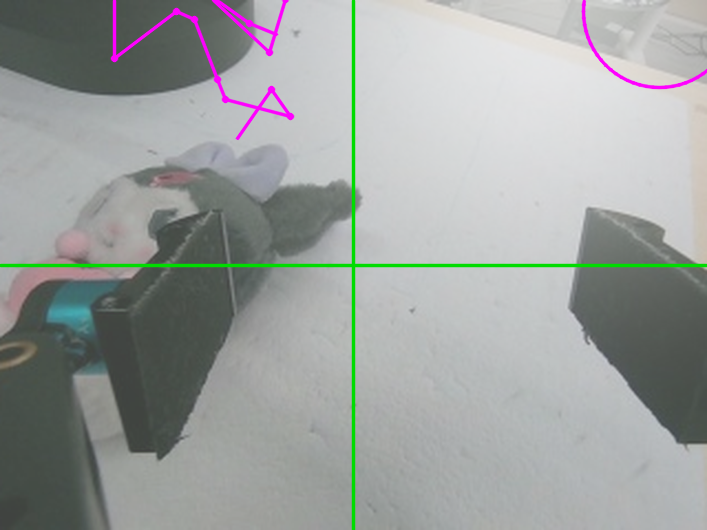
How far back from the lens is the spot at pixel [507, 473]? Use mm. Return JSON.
{"estimate_mm": 162}
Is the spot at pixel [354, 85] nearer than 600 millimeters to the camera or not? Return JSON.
{"estimate": true}
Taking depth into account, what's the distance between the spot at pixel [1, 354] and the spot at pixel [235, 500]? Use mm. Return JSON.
{"estimate_mm": 103}
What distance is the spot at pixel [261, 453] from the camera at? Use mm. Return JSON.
{"estimate_mm": 160}
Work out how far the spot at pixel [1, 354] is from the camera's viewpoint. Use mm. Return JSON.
{"estimate_mm": 68}
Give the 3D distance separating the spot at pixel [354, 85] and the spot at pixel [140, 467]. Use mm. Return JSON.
{"estimate_mm": 238}
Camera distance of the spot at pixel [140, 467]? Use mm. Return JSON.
{"estimate_mm": 154}
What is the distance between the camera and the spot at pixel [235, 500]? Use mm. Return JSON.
{"estimate_mm": 150}
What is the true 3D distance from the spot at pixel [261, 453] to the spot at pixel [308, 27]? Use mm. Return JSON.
{"estimate_mm": 294}
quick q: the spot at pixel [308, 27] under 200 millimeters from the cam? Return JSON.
{"estimate": false}
